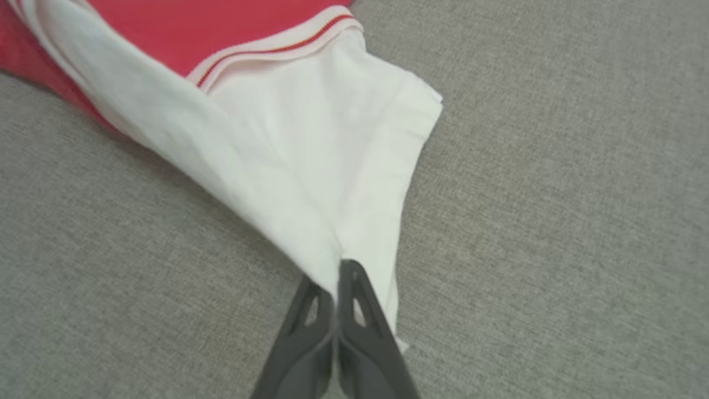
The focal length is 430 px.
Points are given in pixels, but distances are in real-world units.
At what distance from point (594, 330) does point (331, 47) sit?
0.463 ft

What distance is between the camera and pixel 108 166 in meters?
0.160

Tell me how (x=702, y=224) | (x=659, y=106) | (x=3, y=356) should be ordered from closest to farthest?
1. (x=3, y=356)
2. (x=702, y=224)
3. (x=659, y=106)

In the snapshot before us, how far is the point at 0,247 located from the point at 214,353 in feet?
0.304

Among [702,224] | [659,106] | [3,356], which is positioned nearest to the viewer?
[3,356]

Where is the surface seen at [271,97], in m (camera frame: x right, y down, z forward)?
(-0.031, -0.038, 0.161)

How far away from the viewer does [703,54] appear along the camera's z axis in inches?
8.43

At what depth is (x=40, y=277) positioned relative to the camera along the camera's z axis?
14.0 cm

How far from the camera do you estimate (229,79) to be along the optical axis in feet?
0.538

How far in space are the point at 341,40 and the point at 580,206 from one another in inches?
4.44

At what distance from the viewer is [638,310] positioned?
5.77 inches

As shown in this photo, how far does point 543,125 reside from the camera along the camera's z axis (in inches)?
7.16

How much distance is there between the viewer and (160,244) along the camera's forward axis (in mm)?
147

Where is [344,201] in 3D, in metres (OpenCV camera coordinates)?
(-0.003, 0.001, 0.135)

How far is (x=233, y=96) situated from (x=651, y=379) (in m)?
0.170

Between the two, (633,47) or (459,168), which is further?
(633,47)

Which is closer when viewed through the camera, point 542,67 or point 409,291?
point 409,291

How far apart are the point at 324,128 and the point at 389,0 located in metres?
0.097

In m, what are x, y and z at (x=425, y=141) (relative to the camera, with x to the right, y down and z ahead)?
(0.026, -0.021, 0.160)

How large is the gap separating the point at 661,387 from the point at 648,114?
0.369ft

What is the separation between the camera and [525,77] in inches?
7.64

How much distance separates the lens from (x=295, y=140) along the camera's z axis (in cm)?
14.9
